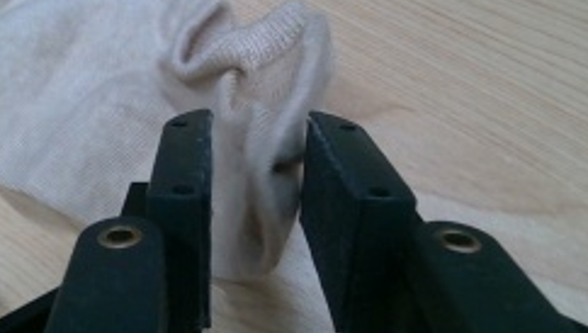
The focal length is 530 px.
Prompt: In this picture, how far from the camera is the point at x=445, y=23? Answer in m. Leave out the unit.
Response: 0.176

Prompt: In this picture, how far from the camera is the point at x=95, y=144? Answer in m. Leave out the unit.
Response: 0.127

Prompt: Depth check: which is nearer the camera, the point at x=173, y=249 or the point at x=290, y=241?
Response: point at x=173, y=249

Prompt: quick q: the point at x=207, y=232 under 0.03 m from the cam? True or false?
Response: false

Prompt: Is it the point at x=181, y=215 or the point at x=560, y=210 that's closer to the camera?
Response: point at x=181, y=215

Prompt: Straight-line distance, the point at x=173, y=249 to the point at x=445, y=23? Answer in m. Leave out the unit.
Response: 0.134

